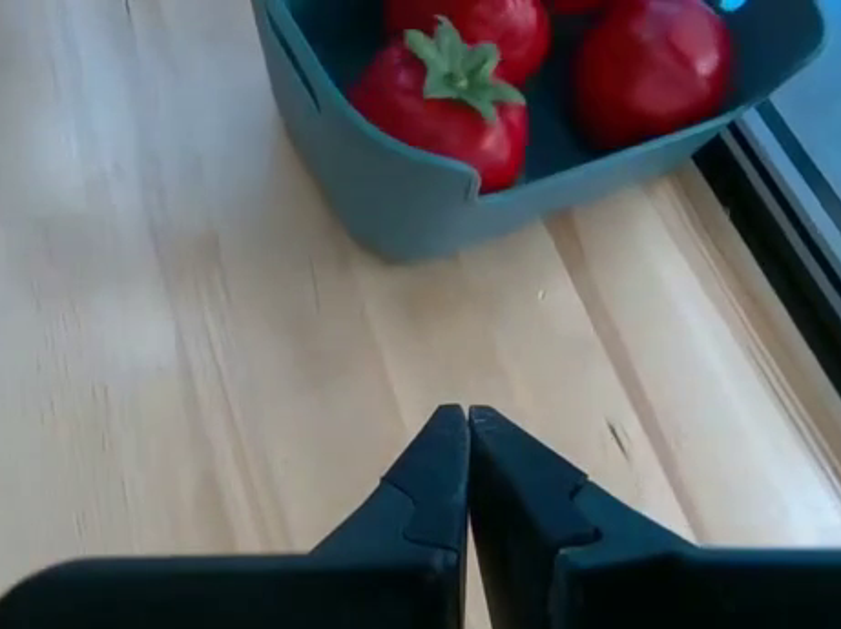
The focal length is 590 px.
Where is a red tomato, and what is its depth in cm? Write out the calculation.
Position in the image: (654, 62)
Endpoints: (575, 74), (730, 74)
Size in the image = 730 - 575 = 155 px
Physical size ≈ 6.1 cm
Depth = focal length * physical size / size in the image = 590 * 6.1 / 155 = 23.2 cm
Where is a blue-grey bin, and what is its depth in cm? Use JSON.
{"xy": [405, 201], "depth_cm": 19.4}
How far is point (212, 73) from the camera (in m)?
0.259
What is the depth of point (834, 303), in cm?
25.0
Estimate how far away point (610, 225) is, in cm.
26.5
